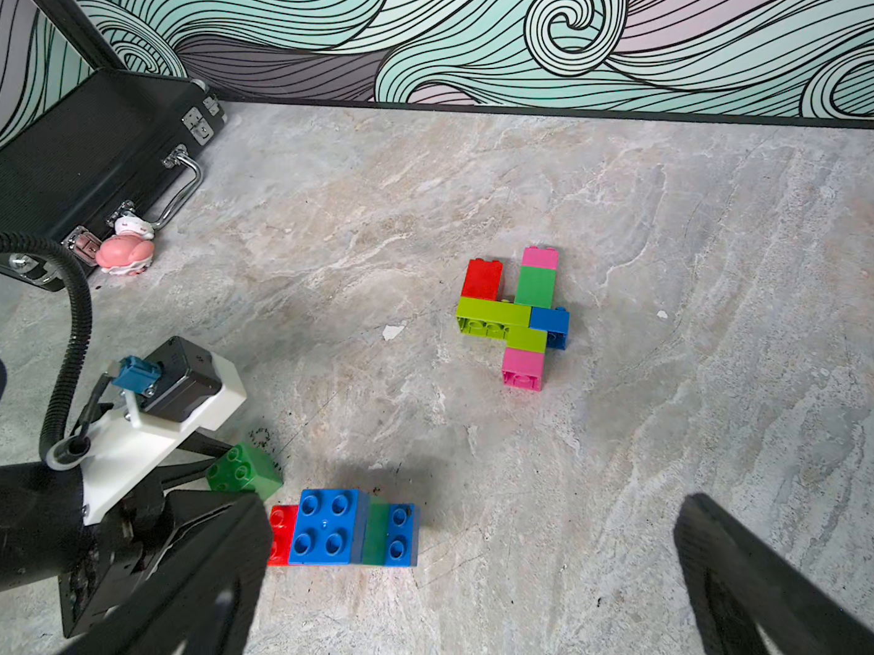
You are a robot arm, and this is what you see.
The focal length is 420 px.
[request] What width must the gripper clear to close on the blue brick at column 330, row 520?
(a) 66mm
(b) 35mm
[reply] b
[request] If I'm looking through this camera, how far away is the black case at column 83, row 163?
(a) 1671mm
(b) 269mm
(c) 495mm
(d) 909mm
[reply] c
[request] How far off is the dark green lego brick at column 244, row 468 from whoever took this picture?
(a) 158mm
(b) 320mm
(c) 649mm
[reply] b
